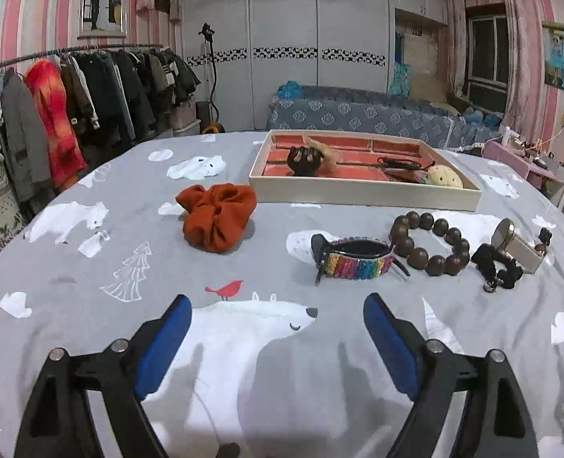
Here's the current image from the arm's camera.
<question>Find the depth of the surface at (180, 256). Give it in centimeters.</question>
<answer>22.3 centimeters</answer>
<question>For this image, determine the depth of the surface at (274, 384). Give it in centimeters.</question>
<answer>12.7 centimeters</answer>
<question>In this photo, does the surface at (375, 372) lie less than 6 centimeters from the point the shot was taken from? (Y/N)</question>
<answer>N</answer>
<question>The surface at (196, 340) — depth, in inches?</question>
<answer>5.9 inches</answer>
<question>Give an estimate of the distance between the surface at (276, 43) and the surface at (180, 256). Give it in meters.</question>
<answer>3.529 meters</answer>
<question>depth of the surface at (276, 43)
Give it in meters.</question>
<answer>2.663 meters</answer>
